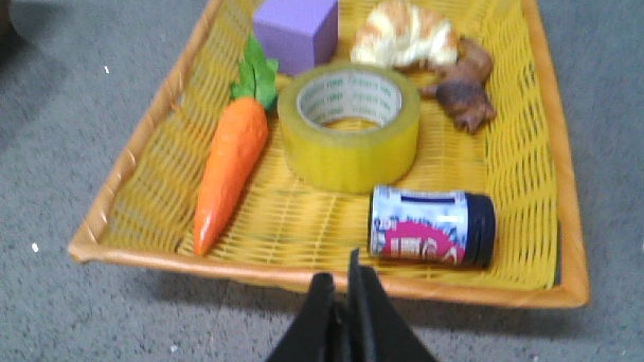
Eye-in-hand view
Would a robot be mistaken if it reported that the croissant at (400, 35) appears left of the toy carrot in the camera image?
yes

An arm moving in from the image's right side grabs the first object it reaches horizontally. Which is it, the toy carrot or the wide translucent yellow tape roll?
the wide translucent yellow tape roll

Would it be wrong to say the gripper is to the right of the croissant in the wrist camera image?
yes

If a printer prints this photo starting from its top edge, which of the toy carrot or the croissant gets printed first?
the croissant

